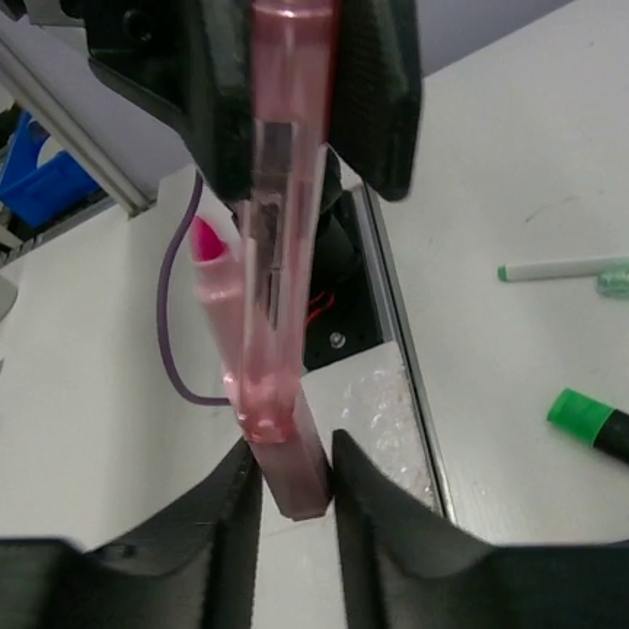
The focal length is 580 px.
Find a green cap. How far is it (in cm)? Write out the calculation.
Position in the image: (577, 414)
Opposite edges: (557, 400), (601, 426)
Apparent size = √((601 - 557)² + (426 - 400)²) = 51 px
Actual size ≈ 2.9 cm
Depth = focal length × actual size / apparent size = 580 × 2.9 / 51 = 33.0 cm
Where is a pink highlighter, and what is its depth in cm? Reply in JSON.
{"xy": [293, 29], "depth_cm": 6.3}
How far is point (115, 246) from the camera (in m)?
0.74
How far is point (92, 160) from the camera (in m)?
0.70
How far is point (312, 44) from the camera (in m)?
0.06
